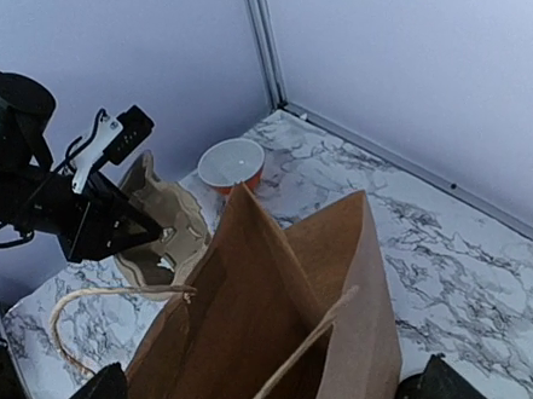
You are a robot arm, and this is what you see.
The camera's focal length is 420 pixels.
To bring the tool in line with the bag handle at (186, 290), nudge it left.
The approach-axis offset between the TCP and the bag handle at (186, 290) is 0.138 m.
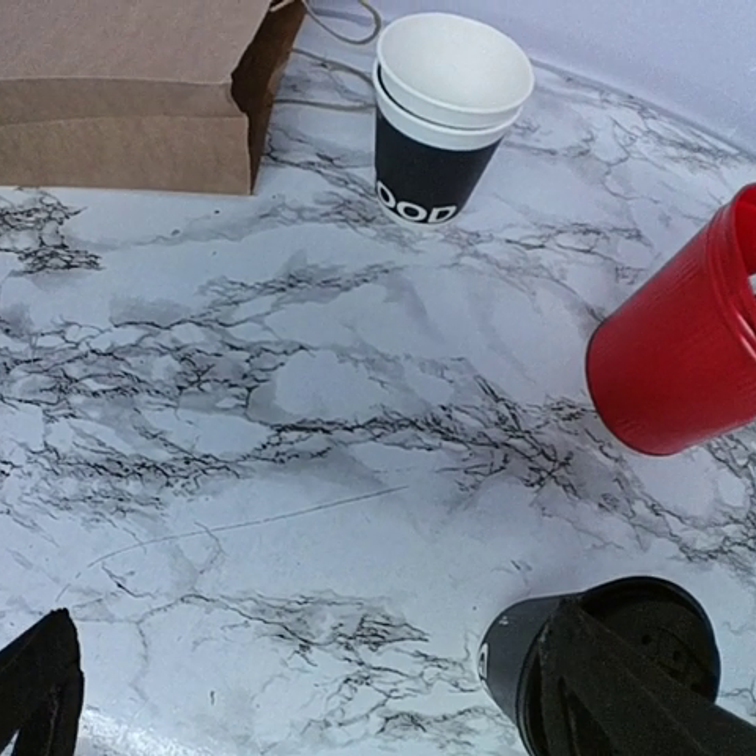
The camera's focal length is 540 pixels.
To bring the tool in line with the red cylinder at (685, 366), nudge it right.
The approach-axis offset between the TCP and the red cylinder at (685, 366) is 0.143 m.
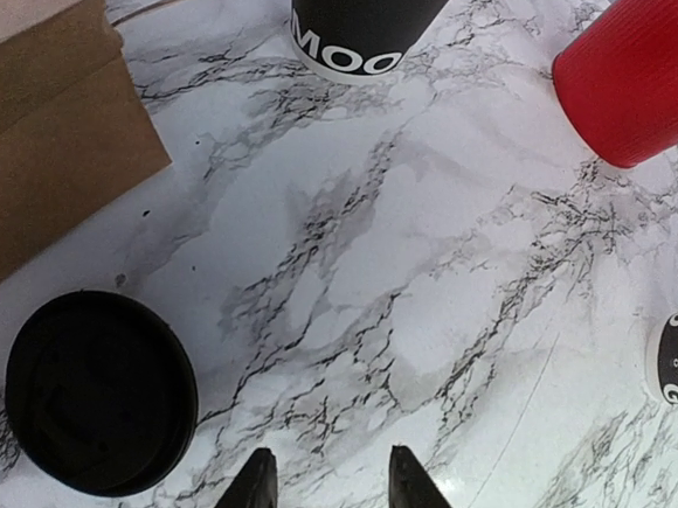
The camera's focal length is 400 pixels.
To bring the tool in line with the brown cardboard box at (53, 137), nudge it left.
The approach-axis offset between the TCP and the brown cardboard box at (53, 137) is 0.059 m.
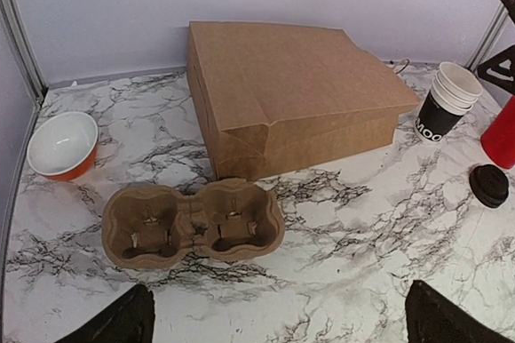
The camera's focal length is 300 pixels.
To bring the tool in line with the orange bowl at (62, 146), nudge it left.
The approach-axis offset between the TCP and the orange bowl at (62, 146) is 0.282 m.
